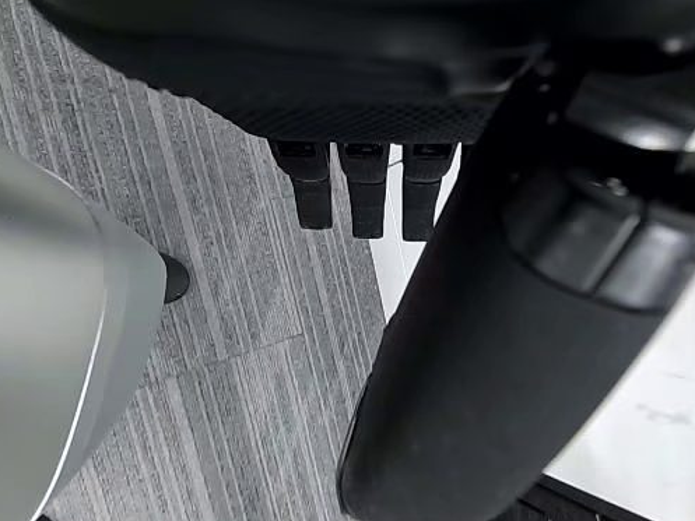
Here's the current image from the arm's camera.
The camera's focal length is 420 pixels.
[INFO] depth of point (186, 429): 22.8 inches
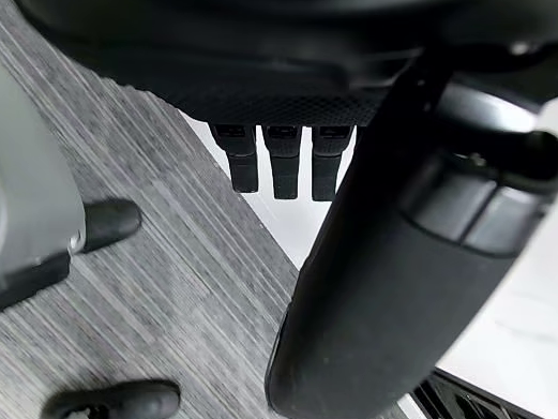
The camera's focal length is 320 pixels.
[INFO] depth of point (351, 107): 2.9 inches
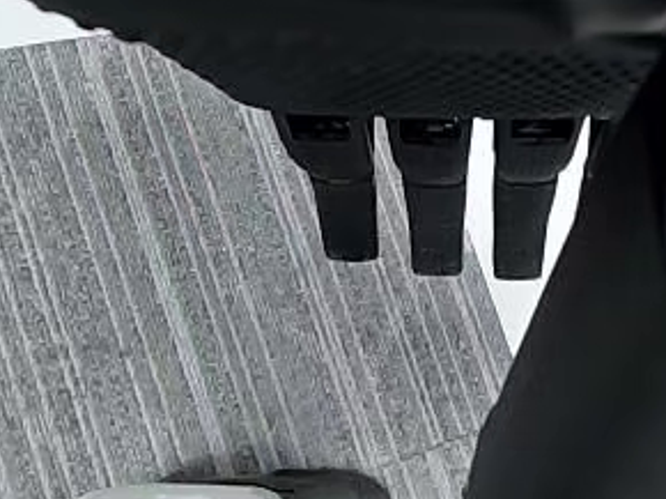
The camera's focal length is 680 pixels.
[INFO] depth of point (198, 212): 24.7 inches
